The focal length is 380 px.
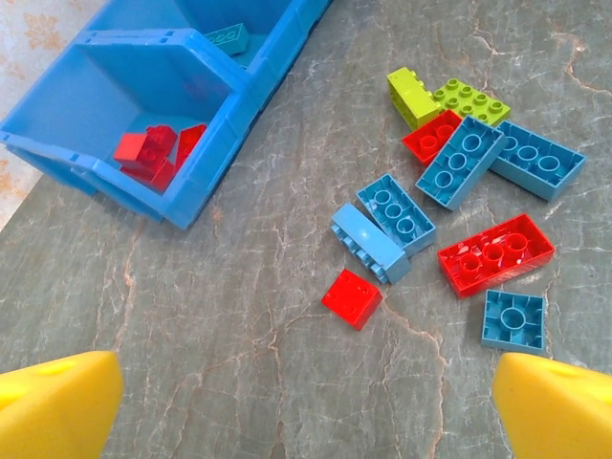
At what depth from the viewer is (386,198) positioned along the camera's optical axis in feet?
0.99

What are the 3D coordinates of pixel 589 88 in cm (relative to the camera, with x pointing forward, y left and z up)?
(30.1, -23.3, 11.5)

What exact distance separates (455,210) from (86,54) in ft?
1.48

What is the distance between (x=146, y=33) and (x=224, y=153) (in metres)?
0.15

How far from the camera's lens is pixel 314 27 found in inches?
18.38

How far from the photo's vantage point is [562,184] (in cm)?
25.4

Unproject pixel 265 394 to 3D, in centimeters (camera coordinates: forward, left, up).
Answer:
(28.0, 2.7, -12.3)

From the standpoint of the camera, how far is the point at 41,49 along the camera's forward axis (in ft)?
1.79

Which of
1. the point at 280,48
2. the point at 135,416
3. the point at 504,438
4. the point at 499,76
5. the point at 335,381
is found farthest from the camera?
the point at 280,48

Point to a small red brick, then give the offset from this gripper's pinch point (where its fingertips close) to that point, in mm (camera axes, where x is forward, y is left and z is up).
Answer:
[351,297], offset (177, -35, -14)

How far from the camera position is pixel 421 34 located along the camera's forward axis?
400 millimetres

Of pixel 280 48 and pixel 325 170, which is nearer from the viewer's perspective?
pixel 325 170

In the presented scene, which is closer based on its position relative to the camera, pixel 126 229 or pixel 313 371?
pixel 313 371

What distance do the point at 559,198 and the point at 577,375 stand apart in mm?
238

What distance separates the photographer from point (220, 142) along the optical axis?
0.37m

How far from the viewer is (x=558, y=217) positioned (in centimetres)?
26.3

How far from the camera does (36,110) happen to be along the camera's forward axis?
42.2 centimetres

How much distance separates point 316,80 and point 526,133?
23.3 centimetres
